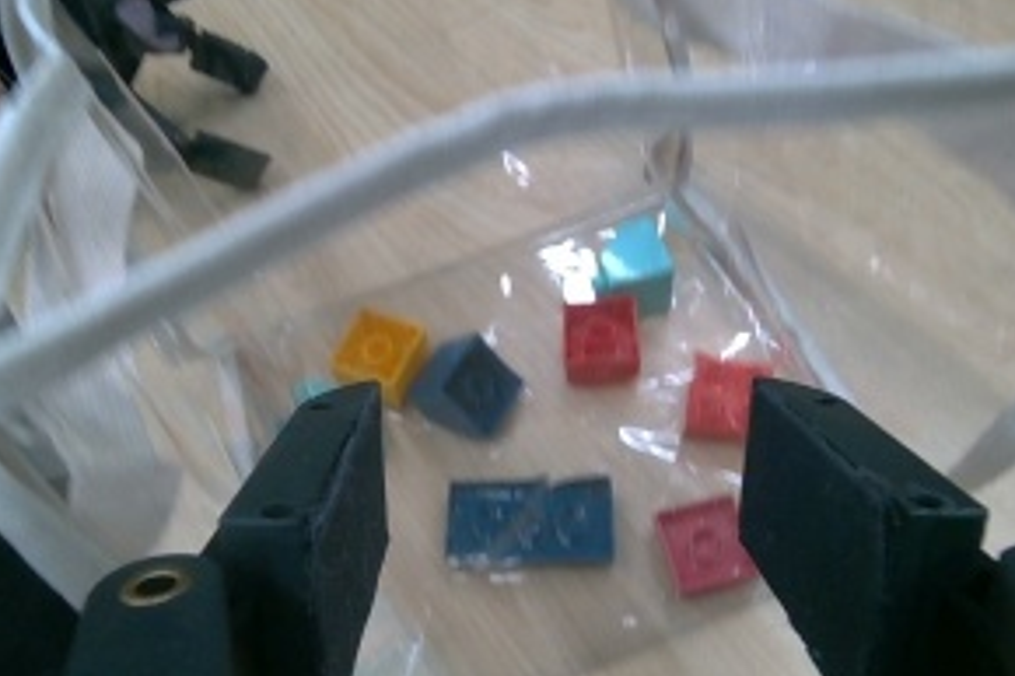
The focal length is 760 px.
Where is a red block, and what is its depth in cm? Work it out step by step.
Location: (600, 320)
Opposite edges: (602, 299), (602, 383)
Size in the image = 383 - 299 = 84 px
Actual size ~ 3.6 cm
Distance = focal length * actual size / size in the image = 760 * 3.6 / 84 = 32.6 cm
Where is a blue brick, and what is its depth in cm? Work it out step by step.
Location: (463, 390)
Opposite edges: (431, 362), (507, 412)
Size in the image = sqrt((507 - 431)**2 + (412 - 362)**2) = 91 px
Actual size ~ 3.8 cm
Distance = focal length * actual size / size in the image = 760 * 3.8 / 91 = 31.7 cm
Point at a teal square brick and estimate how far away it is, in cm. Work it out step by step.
Location: (635, 264)
Opposite edges: (599, 258), (672, 267)
Size in the image = sqrt((672 - 599)**2 + (267 - 258)**2) = 74 px
Actual size ~ 3.1 cm
Distance = focal length * actual size / size in the image = 760 * 3.1 / 74 = 31.8 cm
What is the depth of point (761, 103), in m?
0.13
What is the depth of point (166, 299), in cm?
11.3
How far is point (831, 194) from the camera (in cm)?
37.1
